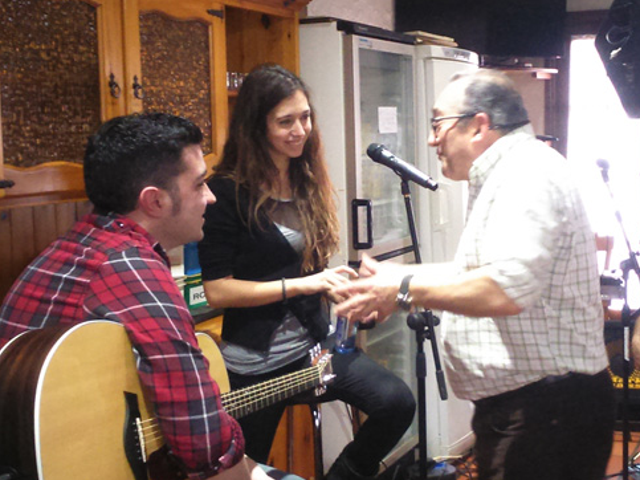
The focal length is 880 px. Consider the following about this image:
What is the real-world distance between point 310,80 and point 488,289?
1.78 meters

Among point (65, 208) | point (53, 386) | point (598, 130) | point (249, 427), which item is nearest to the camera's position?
point (53, 386)

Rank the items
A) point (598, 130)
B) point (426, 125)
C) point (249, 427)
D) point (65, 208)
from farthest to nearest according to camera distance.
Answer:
point (598, 130), point (426, 125), point (65, 208), point (249, 427)

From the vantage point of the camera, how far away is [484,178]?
6.41ft

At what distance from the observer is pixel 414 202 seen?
3.83 metres

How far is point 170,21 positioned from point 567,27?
12.0ft

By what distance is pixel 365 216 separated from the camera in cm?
334

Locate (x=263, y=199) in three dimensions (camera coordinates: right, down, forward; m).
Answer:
(-0.15, -0.11, 2.42)

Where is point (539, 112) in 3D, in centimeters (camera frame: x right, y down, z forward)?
(147, -85, 581)

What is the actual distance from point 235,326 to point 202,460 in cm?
83

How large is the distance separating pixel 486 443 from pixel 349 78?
1744 mm

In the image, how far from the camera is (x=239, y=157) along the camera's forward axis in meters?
2.49

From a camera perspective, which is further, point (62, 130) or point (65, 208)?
point (65, 208)

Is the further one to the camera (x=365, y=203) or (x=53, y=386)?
(x=365, y=203)

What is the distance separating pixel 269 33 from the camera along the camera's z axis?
3281 millimetres

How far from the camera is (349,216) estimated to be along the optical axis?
3.35 metres

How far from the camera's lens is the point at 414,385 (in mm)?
4014

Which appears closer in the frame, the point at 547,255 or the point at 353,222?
the point at 547,255

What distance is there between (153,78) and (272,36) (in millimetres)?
725

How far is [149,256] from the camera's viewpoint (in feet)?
5.61

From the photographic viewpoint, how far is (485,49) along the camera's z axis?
5104mm

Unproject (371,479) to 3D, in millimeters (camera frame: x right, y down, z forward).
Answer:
(151, 695, 2568)

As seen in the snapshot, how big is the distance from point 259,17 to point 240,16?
7 centimetres
